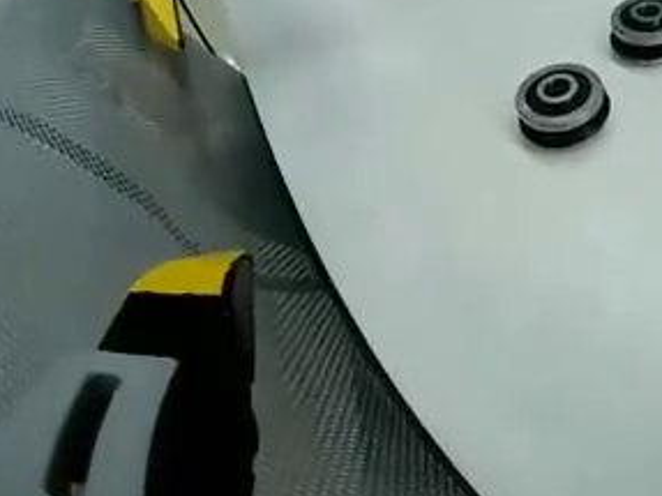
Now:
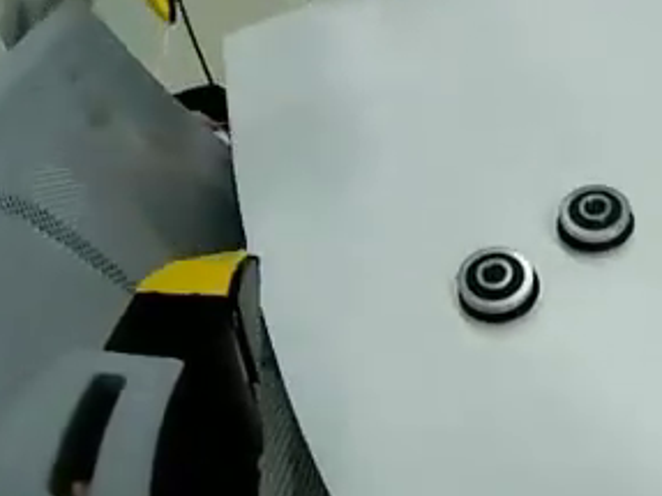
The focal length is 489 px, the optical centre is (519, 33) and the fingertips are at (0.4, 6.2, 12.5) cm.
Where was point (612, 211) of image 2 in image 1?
out of view
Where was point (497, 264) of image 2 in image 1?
[559, 78]
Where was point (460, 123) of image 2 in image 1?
out of view
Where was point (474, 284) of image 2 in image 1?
[535, 102]
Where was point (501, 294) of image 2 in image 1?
[567, 107]
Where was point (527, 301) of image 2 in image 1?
[596, 114]
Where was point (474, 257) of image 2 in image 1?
[533, 76]
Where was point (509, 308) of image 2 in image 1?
[576, 124]
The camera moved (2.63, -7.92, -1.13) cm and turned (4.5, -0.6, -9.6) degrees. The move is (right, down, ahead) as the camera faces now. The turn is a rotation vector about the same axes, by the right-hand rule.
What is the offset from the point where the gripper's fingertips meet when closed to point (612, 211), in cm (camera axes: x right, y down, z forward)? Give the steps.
Match in image 1: out of view, so can't triangulate
Estimated depth ~ 26.6 cm
Right of the camera ~ 5.4 cm
Down from the camera ~ 10.2 cm
Offset = (right, down, depth) - fingertips = (5.4, 10.2, 26.6) - (0.4, 6.2, 12.5) = (5.0, 4.0, 14.1) cm
Would the fingertips close on that exact spot? no
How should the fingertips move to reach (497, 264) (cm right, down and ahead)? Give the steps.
Match in image 1: (559, 78)
Lens distortion: too large to triangulate
Estimated depth ~ 24.0 cm
Right of the camera ~ -1.2 cm
Down from the camera ~ 12.3 cm
Offset = (right, down, depth) - fingertips = (-1.2, 12.3, 24.0) - (0.4, 6.2, 12.5) = (-1.6, 6.1, 11.5) cm
Would the fingertips close on that exact spot? no
